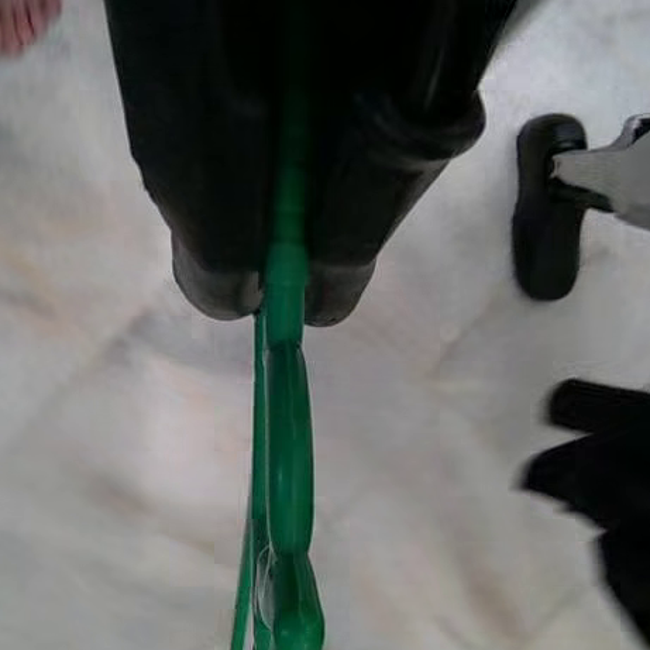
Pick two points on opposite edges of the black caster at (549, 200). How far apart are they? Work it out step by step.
Physical span: about 18.9 cm
Edges: (543, 299), (555, 115)
Apparent span = sqrt((555 - 543)^2 + (299 - 115)^2) = 184 px
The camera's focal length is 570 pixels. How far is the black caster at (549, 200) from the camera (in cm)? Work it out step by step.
Distance = focal length * physical span / apparent span = 570 * 18.9 / 184 = 58.5 cm
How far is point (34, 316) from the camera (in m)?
0.61
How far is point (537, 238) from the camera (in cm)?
57.9
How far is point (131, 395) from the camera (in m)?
0.61
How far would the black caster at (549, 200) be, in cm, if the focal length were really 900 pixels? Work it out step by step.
Distance = focal length * physical span / apparent span = 900 * 18.9 / 184 = 92.4 cm
